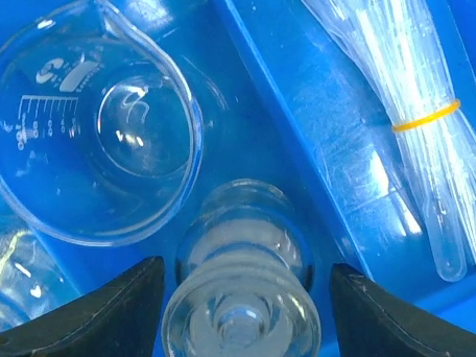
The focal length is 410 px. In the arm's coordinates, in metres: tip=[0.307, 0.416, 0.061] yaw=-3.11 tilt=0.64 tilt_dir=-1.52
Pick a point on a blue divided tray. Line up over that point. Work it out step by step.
Blue divided tray: at (287, 102)
Where the gripper would land: (245, 274)
Offset right in the image ≈ 0.016 m
Offset up in the image ≈ 0.062 m
Image right, in the arm's axes = (cos(yaw), sin(yaw)) = (cos(-3.11), sin(-3.11)) = (-1.000, -0.032)
Image up, in the arm's axes = (-sin(yaw), cos(yaw)) = (0.032, -1.000)
Move = offset right × image right + offset up × image up = 0.016 × (-1.000, -0.032) + 0.062 × (0.032, -1.000) = (-0.014, -0.063) m
New position = tip + move = (0.307, 0.416) + (-0.014, -0.063) = (0.293, 0.353) m
Length of the move = √((-0.014)² + (-0.063)²) = 0.065 m
Already lined up (within 0.02 m)? 0.065 ≥ 0.02, so no
